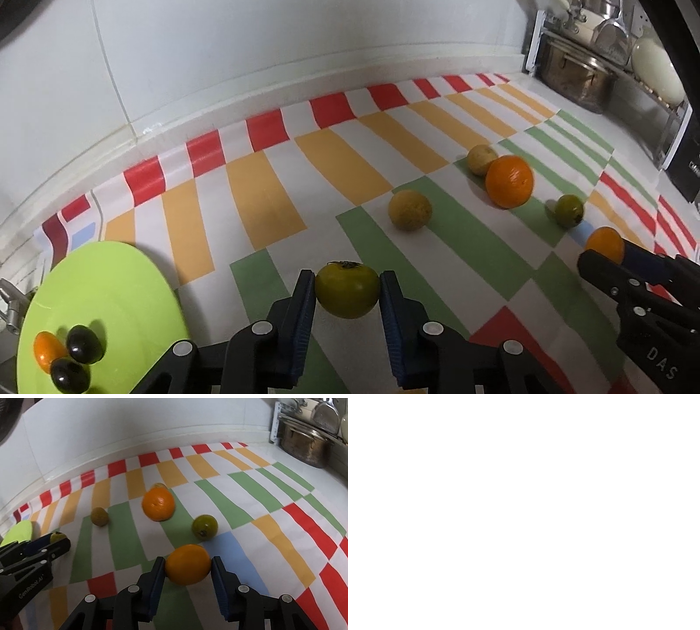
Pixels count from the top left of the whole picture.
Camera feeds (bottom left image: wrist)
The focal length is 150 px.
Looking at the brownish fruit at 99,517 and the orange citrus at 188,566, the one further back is the brownish fruit.
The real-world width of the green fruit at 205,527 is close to 29 mm.
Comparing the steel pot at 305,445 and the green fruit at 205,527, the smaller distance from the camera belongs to the green fruit.
